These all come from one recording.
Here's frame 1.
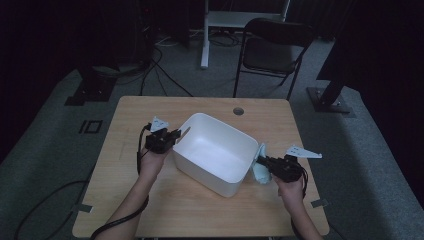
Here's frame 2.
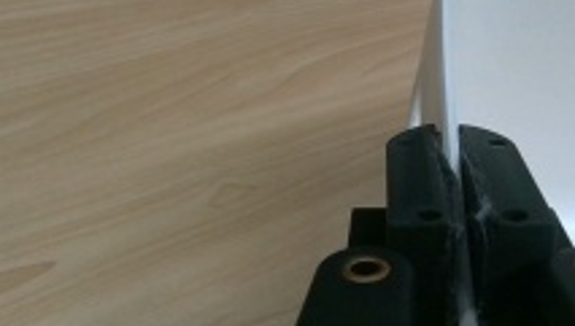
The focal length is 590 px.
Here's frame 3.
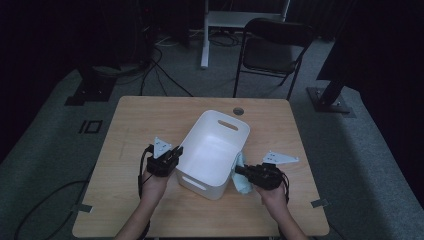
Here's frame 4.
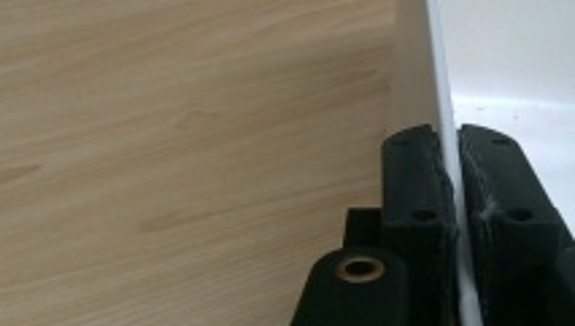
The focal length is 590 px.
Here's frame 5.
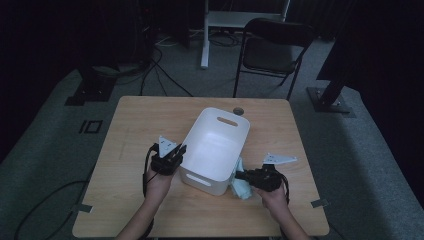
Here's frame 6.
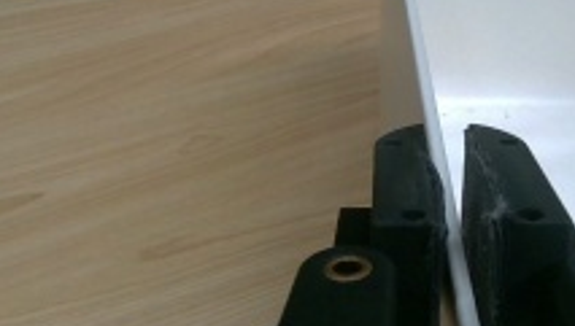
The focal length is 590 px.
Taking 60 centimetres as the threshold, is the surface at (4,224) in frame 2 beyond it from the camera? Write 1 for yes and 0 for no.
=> 0
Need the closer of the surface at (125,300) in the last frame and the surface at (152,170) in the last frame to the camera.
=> For the surface at (125,300) in the last frame versus the surface at (152,170) in the last frame, closer to the camera is the surface at (125,300) in the last frame.
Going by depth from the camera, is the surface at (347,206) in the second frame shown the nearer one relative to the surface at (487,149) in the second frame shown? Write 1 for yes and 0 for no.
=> 0
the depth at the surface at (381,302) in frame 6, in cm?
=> The distance from the camera to the surface at (381,302) in frame 6 comes out to 6.5 centimetres.
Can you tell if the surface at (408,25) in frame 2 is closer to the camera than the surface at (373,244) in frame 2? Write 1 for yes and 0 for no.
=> 0
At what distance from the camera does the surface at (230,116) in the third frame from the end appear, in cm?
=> The distance from the camera to the surface at (230,116) in the third frame from the end is 31.0 centimetres.
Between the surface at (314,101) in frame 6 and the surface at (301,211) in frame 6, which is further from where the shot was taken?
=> Of the surface at (301,211) in frame 6 and the surface at (314,101) in frame 6, the one with the larger depth is the surface at (314,101) in frame 6.
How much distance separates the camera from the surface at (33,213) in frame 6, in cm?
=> From the lens, the surface at (33,213) in frame 6 is about 28.3 centimetres away.
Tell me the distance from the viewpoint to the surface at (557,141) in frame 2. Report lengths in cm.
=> Along the camera's viewing axis, the surface at (557,141) in frame 2 is 21.8 centimetres out.
